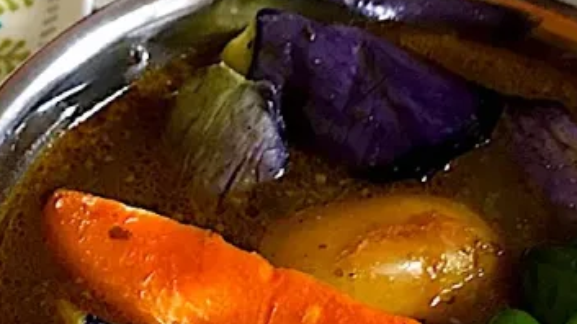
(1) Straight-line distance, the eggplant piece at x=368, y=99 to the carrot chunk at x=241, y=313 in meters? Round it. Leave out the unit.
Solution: 0.05
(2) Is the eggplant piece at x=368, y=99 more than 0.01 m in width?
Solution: yes
